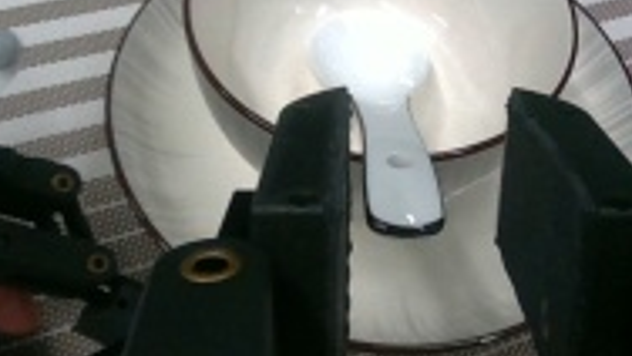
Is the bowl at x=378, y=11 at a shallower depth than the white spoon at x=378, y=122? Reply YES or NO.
NO.

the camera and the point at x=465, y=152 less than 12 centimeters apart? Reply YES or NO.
NO.

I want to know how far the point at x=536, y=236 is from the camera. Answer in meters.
0.090 meters.

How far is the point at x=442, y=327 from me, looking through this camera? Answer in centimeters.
21.4 centimeters.

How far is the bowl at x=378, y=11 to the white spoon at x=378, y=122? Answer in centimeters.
8.3 centimeters.

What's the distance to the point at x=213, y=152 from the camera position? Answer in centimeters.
25.5 centimeters.

